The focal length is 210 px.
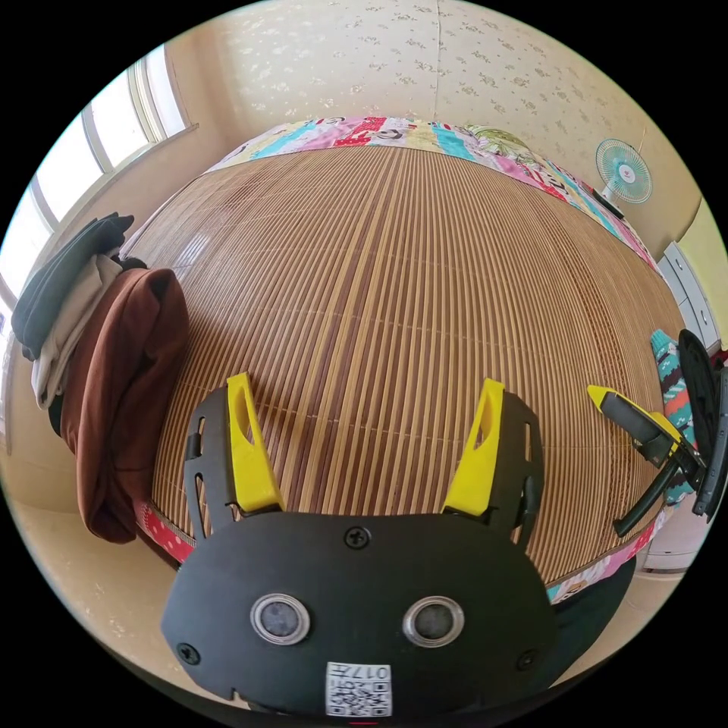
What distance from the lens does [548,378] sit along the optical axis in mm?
148

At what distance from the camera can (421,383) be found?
0.145 m

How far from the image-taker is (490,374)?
14.8 centimetres
